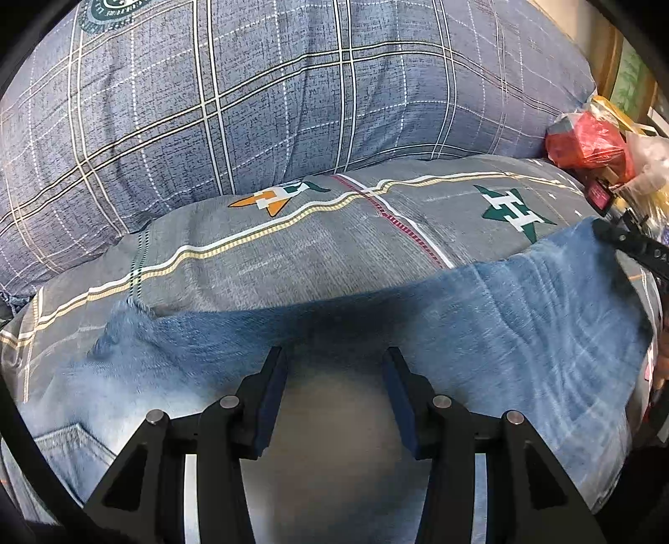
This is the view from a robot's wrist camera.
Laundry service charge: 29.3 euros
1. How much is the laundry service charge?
The laundry service charge is 29.3 euros.
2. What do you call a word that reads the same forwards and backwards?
A word that reads the same in both directions is called a palindrome.
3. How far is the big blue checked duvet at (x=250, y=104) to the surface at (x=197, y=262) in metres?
around 0.163 m
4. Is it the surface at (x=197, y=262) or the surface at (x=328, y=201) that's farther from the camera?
the surface at (x=328, y=201)
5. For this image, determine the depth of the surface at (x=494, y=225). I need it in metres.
around 0.204 m
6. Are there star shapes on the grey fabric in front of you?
Yes, there are.
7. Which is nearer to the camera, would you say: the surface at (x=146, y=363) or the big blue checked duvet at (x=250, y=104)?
the surface at (x=146, y=363)
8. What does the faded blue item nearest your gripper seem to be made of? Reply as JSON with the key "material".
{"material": "denim"}
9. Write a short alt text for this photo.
A black two-jawed gripper reaches over faded blue cloth lying on patterned bedding.
